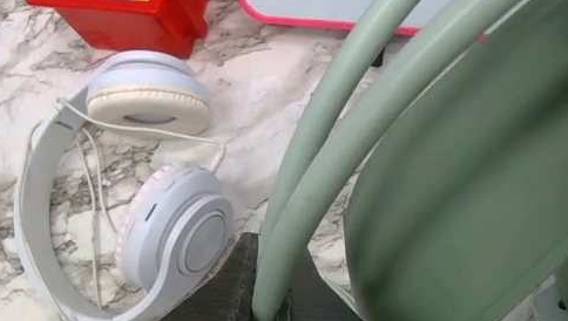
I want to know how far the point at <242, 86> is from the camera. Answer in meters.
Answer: 0.430
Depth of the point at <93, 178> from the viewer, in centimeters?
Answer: 42.8
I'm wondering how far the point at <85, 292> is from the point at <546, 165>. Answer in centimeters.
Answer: 37.3
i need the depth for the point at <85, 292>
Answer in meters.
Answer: 0.392
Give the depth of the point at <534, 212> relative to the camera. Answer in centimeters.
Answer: 9.5
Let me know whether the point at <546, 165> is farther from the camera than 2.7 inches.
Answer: yep
